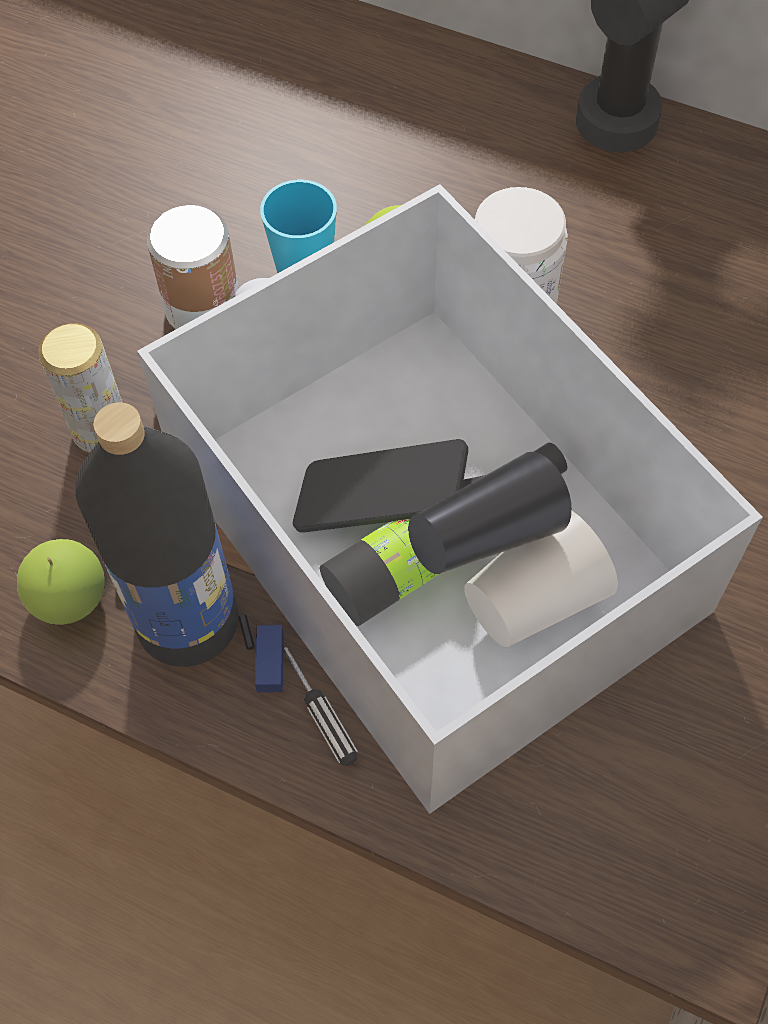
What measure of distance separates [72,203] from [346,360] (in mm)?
350

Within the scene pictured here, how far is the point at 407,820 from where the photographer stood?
1.022m

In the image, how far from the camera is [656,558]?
112.7cm

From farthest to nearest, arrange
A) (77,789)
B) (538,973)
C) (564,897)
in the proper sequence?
(77,789) > (538,973) > (564,897)

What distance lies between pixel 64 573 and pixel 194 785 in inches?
34.50

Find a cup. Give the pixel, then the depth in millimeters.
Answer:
(492, 515), 981 millimeters

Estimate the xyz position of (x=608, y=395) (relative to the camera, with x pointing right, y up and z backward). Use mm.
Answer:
(181, 94, -1045)

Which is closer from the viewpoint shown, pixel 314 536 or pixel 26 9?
pixel 314 536

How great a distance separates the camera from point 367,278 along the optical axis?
3.753 ft

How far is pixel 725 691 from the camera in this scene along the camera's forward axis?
3.513ft

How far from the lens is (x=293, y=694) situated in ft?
3.523

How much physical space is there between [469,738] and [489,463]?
1.076ft

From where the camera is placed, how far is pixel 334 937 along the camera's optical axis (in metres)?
1.761

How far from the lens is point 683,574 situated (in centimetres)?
94.1

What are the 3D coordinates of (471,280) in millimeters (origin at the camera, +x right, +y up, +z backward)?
(77, 205, -1148)

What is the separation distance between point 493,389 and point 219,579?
1.151 ft

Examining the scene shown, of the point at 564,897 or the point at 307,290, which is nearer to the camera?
the point at 564,897

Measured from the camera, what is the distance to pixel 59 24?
1.460 m
